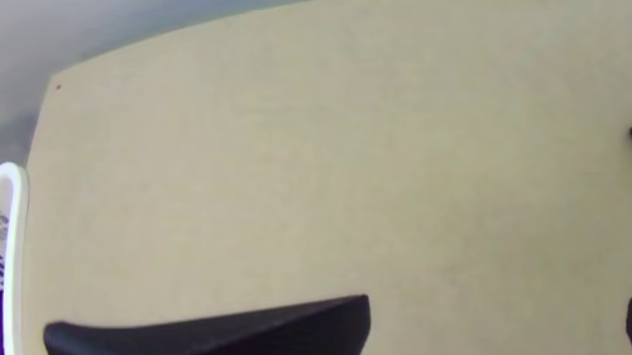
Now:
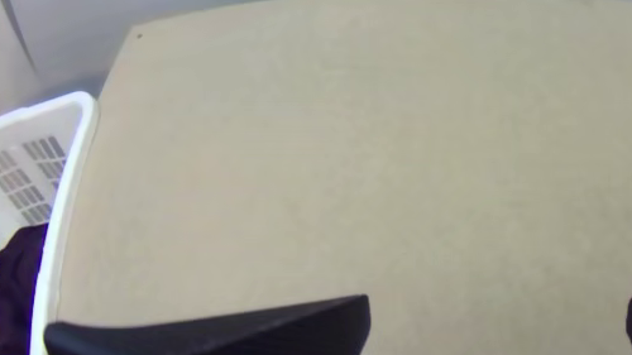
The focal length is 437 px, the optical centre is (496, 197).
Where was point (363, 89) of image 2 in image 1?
[278, 134]
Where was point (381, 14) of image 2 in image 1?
[298, 33]
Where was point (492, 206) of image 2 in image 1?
[422, 269]
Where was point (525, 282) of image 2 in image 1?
[460, 354]
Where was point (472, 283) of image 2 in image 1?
out of view
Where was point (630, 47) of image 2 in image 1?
[584, 44]
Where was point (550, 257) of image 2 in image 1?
[487, 323]
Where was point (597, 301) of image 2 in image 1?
out of view
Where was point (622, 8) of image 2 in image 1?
out of view
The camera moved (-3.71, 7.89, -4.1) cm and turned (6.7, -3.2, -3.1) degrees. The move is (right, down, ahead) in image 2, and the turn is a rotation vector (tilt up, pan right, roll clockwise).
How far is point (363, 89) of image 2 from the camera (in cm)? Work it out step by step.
In image 1: (278, 134)
Lens distortion: too large to triangulate
Estimated depth ≈ 38.5 cm
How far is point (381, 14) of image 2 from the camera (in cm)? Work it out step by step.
In image 1: (298, 33)
Lens distortion: too large to triangulate
Estimated depth ≈ 45.0 cm
